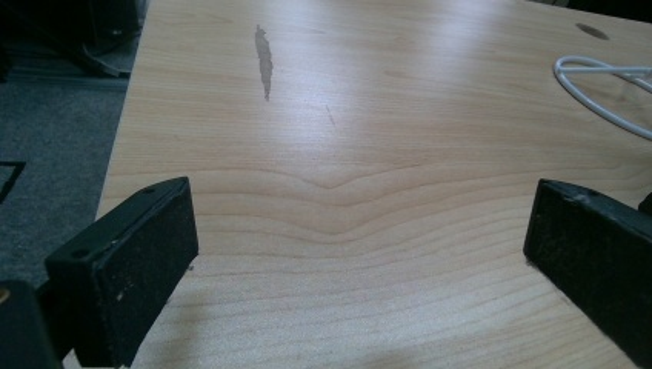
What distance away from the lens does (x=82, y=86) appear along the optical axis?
3.560 ft

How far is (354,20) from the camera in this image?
0.290 meters

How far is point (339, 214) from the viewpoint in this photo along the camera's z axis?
14.3cm

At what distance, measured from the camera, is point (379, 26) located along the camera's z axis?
0.964 ft

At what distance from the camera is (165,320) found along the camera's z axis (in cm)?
10.1

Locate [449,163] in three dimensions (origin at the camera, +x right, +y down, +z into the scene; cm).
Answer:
(7.0, -1.1, 18.5)

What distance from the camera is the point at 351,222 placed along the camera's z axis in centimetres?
14.2

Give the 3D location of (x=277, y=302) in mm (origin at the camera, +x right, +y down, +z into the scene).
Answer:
(-16, 40, 113)

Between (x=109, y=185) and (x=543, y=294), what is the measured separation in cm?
18.1

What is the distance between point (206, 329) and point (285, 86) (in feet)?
0.464

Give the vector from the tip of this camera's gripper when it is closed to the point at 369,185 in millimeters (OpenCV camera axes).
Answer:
(11, -6, 47)

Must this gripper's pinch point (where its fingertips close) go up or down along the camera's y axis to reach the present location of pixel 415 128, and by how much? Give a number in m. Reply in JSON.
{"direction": "up", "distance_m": 0.040}

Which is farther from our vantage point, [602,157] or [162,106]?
[602,157]

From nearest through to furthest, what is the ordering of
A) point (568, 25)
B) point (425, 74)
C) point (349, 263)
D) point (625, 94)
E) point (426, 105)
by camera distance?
point (349, 263) < point (426, 105) < point (425, 74) < point (625, 94) < point (568, 25)

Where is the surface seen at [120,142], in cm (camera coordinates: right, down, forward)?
(-8.8, -1.8, 14.3)

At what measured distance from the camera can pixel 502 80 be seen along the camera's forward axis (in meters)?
0.277

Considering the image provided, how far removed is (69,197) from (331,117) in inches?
35.30

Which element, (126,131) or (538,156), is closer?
(126,131)

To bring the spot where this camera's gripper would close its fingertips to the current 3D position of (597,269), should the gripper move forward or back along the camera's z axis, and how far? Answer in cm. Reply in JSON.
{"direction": "back", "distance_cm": 5.8}

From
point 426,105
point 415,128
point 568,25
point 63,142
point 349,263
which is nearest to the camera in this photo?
point 349,263

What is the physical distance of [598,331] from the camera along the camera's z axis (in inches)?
5.20

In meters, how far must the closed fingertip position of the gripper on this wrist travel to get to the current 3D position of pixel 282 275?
0.038

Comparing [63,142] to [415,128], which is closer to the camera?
[415,128]

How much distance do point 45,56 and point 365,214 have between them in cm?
146.8

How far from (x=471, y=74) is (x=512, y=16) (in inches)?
8.89

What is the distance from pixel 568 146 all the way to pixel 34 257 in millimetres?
942

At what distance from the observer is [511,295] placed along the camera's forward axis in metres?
0.134
